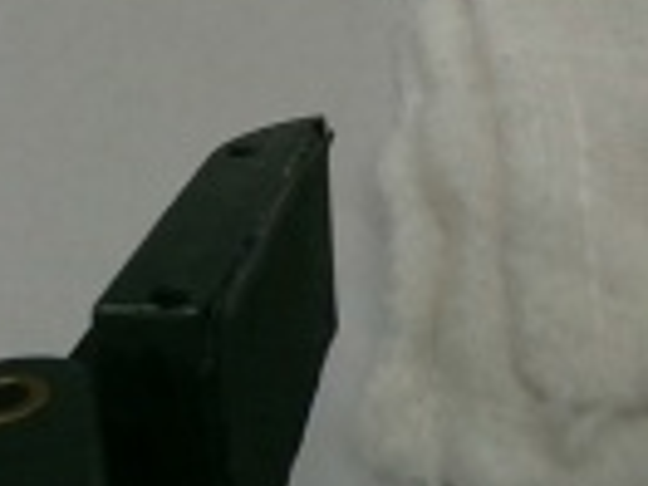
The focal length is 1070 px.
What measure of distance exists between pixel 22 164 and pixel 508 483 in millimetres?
88

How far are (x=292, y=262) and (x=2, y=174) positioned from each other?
0.294 feet

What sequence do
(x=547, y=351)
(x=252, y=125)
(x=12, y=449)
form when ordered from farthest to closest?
(x=252, y=125), (x=547, y=351), (x=12, y=449)

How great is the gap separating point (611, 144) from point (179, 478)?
0.071 metres

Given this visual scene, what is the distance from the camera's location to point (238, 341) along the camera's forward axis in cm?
7.4

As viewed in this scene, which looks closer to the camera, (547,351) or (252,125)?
(547,351)

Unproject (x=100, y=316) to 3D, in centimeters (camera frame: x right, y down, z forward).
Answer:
(-1.4, 0.4, 7.2)

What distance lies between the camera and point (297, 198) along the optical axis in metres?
0.089

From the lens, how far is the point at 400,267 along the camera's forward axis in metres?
0.128

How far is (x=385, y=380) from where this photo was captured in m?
0.126

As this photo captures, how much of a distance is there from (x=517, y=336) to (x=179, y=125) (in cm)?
6.6

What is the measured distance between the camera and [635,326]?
11.5 cm

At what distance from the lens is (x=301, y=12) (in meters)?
0.165

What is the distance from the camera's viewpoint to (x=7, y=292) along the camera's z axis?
15.6cm

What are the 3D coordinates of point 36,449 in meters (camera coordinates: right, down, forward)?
(-0.016, 0.012, 0.066)

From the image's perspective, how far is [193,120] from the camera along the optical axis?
161mm

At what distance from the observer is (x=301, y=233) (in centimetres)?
9.0

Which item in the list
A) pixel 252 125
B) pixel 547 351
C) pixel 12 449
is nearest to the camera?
pixel 12 449

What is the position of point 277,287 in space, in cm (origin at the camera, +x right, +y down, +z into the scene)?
(-0.3, 0.3, 8.3)

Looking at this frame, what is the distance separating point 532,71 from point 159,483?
77 mm

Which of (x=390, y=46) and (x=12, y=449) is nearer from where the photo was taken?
(x=12, y=449)
